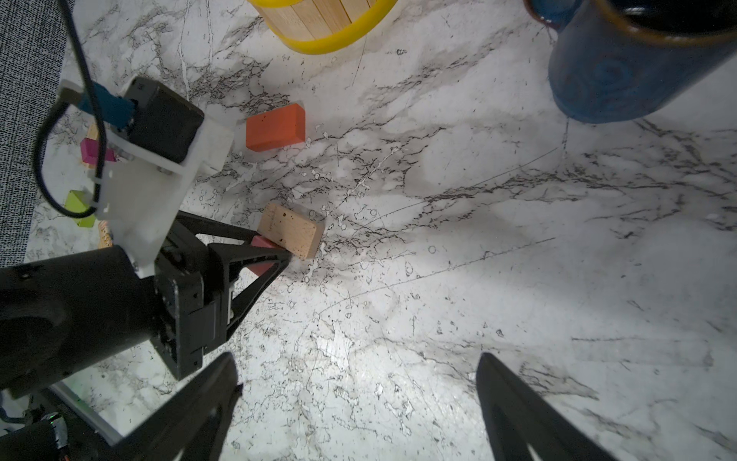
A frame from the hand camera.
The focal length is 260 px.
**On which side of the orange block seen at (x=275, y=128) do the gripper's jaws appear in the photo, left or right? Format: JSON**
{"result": "right"}

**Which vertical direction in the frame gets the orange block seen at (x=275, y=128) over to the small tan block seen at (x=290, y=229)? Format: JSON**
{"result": "down"}

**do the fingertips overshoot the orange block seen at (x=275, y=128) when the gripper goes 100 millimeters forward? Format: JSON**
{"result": false}

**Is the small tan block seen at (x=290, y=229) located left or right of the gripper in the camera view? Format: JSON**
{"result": "left"}

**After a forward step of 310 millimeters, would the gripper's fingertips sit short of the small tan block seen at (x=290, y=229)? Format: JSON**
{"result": false}

